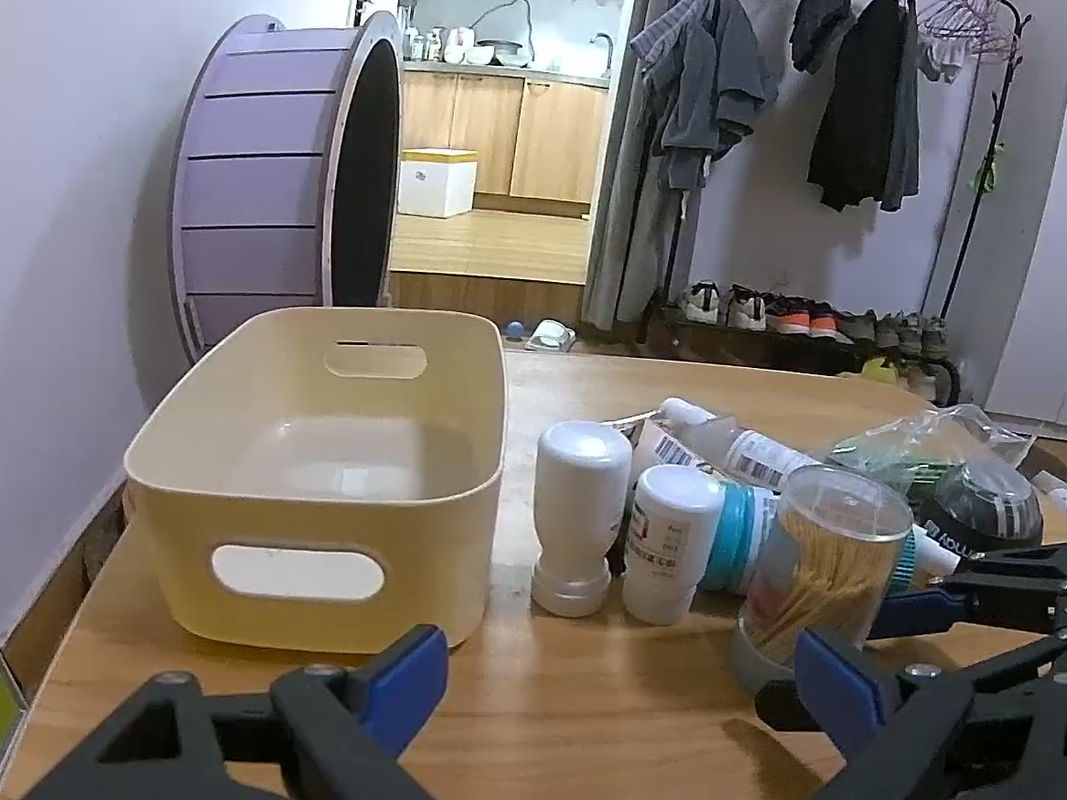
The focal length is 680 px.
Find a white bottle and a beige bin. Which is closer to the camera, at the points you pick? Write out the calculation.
White bottle: at (583, 461), depth ~ 23.5 cm
Beige bin: at (344, 524), depth ~ 19.4 cm
Compare the depths: 19.4 < 23.5
Closer to the camera: beige bin
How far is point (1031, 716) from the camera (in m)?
0.080
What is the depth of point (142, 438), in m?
0.200
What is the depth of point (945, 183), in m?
2.038
